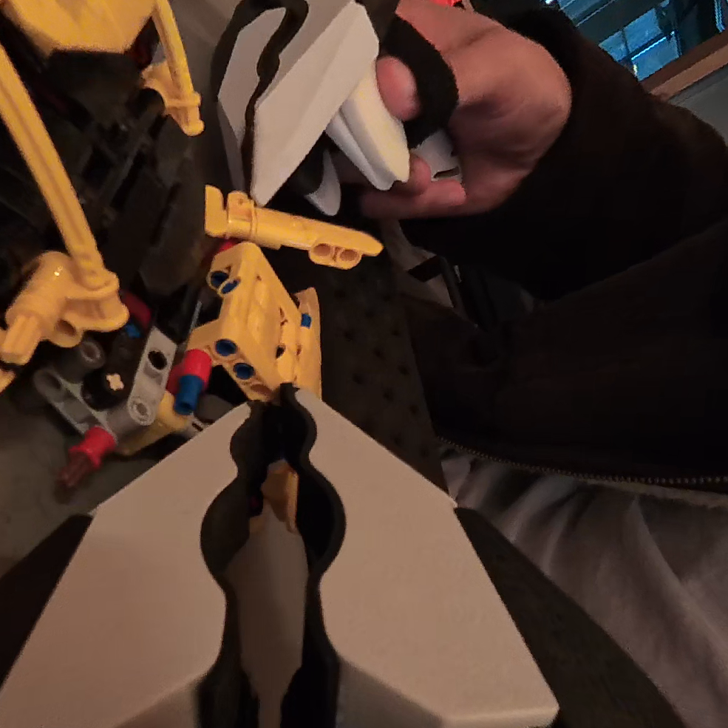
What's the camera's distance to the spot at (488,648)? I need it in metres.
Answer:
0.07m
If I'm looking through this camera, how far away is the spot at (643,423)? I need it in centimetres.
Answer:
28cm
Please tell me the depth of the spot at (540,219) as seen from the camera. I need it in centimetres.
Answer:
34cm
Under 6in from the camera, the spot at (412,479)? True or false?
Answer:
True
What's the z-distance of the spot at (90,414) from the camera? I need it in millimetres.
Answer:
118mm
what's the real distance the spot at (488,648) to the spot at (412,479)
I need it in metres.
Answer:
0.04m
